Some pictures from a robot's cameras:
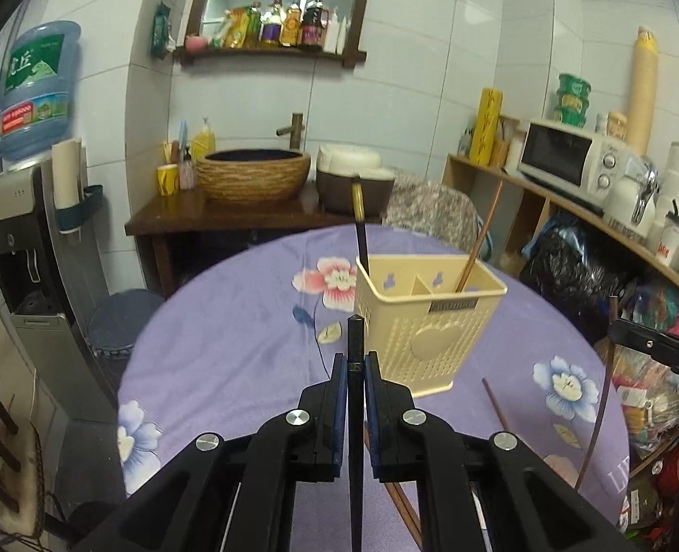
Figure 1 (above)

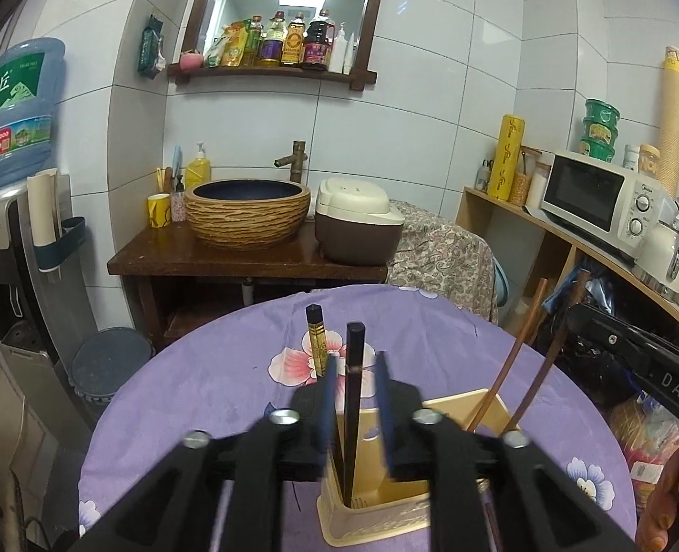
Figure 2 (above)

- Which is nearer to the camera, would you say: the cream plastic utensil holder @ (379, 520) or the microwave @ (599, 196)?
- The cream plastic utensil holder is nearer.
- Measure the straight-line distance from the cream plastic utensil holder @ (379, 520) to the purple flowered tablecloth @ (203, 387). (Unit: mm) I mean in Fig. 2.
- Looks like 293 mm.
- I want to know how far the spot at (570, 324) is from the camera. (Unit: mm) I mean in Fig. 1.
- I'd estimate 471 mm.
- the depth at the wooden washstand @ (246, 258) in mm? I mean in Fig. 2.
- It's 730 mm away.
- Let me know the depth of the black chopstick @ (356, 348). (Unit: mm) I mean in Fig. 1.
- 122 mm.
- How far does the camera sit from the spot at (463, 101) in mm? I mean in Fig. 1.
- 1161 mm, roughly.
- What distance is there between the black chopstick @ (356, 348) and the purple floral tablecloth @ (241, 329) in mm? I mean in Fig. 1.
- Looks like 305 mm.
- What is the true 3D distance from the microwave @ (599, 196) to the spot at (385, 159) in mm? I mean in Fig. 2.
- It's about 815 mm.
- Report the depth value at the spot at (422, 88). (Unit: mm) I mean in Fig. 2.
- The spot at (422, 88) sits about 980 mm away.
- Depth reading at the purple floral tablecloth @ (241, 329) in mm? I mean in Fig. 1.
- About 388 mm from the camera.
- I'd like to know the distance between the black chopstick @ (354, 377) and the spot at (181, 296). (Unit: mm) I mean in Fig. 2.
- About 1052 mm.
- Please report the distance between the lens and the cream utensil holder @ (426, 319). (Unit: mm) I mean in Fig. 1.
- I'd estimate 246 mm.
